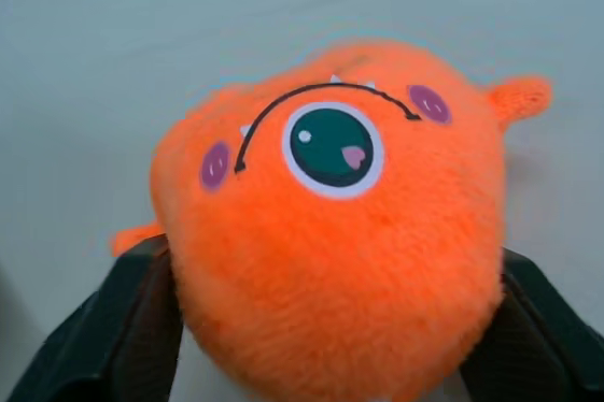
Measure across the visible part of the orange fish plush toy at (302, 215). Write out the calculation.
Real size ~ 7.8 cm
Opposite edges: (151, 178), (500, 265)
Size in pixels = sqrt((500 - 151)**2 + (265 - 178)**2) = 360 px
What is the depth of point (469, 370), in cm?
8.0
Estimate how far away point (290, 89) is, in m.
0.09
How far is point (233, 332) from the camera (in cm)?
7.0
